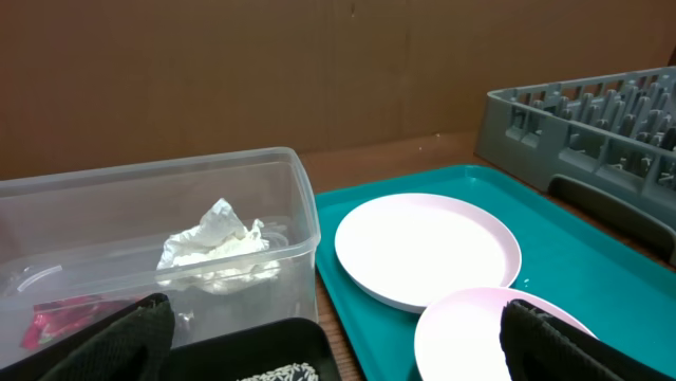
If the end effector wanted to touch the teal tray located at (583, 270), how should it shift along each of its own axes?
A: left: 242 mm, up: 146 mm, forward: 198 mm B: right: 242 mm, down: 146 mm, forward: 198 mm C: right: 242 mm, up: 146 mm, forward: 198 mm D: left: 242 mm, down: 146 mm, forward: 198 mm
B
